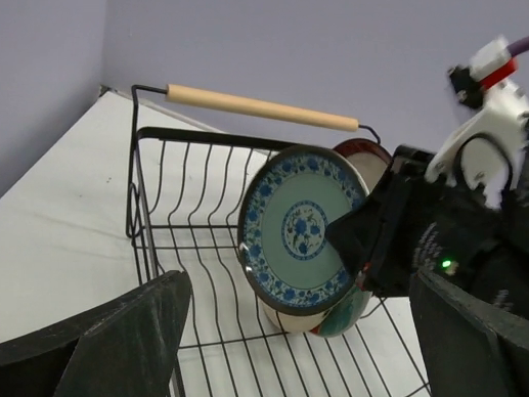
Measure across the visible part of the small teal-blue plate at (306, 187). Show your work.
Real span ≈ 15.5 cm
Opposite edges: (286, 313), (312, 146)
Span in the image = √((312 - 286)² + (313 - 146)²) = 169 px
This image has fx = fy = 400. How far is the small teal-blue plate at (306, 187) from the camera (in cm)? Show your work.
Distance = focal length · real span / span in the image = 400 · 15.5 / 169 = 36.7 cm
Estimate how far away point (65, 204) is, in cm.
49.0
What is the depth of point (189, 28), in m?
0.63
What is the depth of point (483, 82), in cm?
22.2
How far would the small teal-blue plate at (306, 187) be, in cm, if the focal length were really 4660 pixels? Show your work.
Distance = focal length · real span / span in the image = 4660 · 15.5 / 169 = 427.4 cm
